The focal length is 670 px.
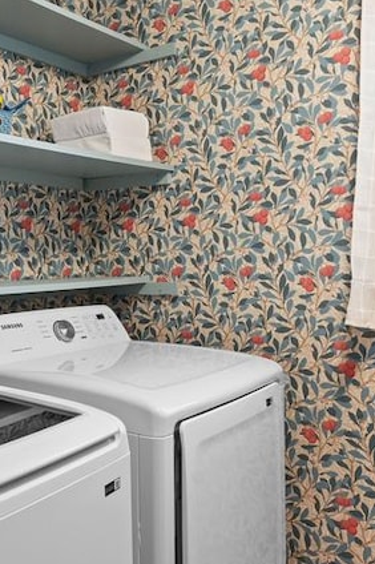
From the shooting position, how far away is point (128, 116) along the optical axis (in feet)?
7.70

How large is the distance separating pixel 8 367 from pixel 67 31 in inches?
45.8

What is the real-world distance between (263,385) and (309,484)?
48cm

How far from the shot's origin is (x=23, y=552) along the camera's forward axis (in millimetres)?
1143

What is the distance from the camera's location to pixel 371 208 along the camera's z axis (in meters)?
2.09

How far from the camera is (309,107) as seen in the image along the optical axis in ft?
7.23

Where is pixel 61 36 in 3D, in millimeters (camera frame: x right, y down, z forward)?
(-445, -872, 2297)

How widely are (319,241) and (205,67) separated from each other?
2.47 feet

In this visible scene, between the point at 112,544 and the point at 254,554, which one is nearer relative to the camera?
the point at 112,544

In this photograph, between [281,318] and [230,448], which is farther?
[281,318]

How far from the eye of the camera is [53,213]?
2531 mm

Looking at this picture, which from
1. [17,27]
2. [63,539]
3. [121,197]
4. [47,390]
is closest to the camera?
[63,539]

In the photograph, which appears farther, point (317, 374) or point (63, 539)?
point (317, 374)

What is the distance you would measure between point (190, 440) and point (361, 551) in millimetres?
910

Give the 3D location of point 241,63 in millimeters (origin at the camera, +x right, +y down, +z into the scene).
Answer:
(183, -760, 2319)

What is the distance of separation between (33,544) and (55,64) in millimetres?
1866

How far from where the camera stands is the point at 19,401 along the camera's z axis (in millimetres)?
1544

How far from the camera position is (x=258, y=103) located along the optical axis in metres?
2.29

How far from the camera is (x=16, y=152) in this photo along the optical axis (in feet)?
6.57

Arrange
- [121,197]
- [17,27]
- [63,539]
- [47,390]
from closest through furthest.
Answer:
[63,539] < [47,390] < [17,27] < [121,197]

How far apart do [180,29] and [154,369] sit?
4.26ft

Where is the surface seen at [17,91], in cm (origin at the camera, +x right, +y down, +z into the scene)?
(-62, -69, 235)

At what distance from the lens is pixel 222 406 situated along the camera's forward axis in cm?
175
